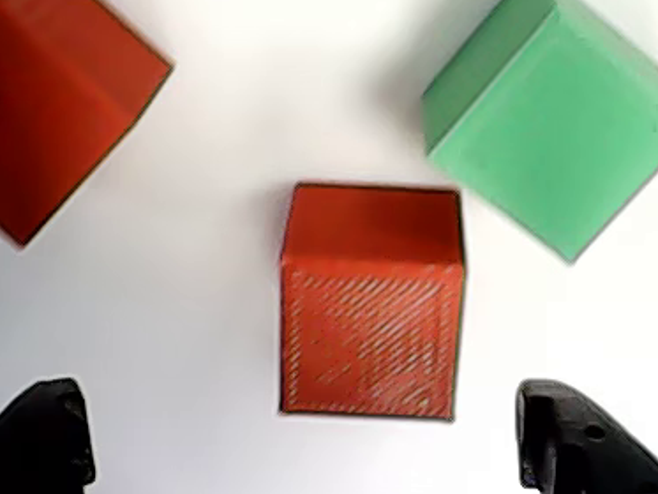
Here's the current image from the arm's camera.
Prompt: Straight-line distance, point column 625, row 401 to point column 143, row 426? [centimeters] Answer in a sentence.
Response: The actual distance between point column 625, row 401 and point column 143, row 426 is close to 6.9 centimeters.

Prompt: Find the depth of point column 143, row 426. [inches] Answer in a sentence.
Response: The range from the camera to point column 143, row 426 is 5.4 inches.

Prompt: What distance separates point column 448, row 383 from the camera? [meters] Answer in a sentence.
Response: Measured from the camera, point column 448, row 383 is 0.115 meters away.

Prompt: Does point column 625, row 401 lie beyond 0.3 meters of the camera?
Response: No

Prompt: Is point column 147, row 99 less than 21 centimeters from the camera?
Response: Yes

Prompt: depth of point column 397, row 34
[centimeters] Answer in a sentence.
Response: Point column 397, row 34 has a depth from the camera of 11.3 centimeters.

